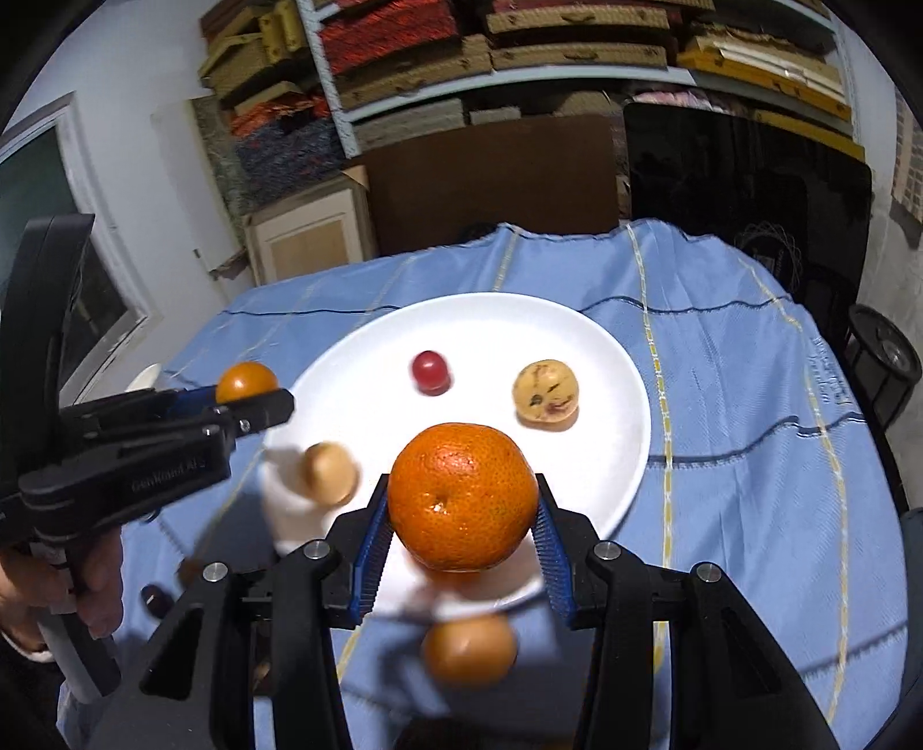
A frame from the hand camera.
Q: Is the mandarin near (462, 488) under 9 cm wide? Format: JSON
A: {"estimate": true}
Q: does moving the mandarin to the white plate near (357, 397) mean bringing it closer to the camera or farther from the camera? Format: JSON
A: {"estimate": "farther"}
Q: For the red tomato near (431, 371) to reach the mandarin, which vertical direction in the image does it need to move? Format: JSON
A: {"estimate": "down"}
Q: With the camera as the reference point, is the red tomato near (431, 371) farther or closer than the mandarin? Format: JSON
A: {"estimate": "farther"}
